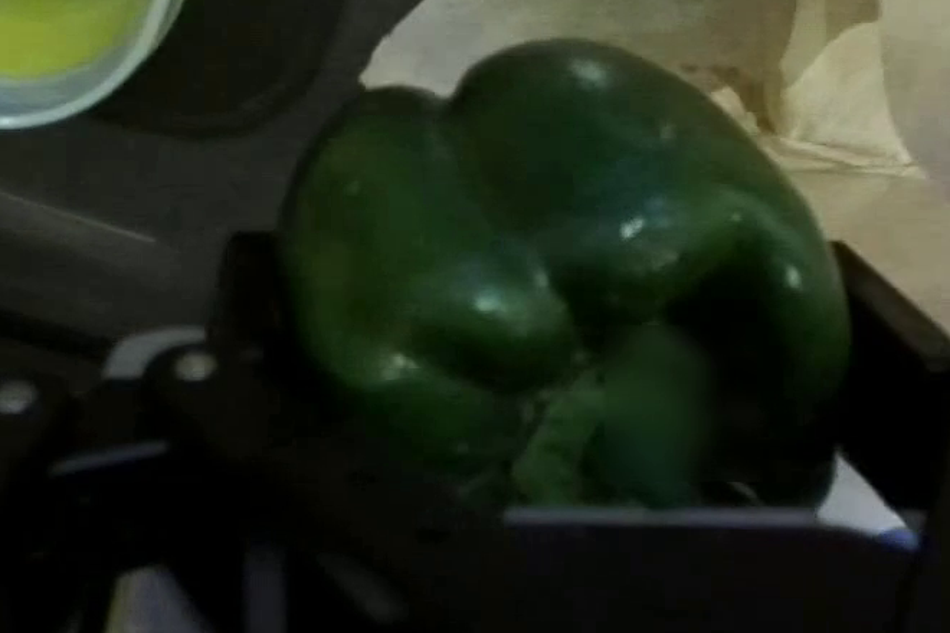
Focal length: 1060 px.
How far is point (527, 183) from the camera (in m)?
0.13
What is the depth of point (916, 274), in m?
0.22
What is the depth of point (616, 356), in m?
0.13
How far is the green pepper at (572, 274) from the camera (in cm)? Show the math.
Actual span: about 6.8 cm
Edge pixels: (287, 274), (838, 274)
Apparent span = 838 - 287 = 551 px
Distance = focal length * actual span / apparent span = 1060 * 6.8 / 551 = 13.1 cm
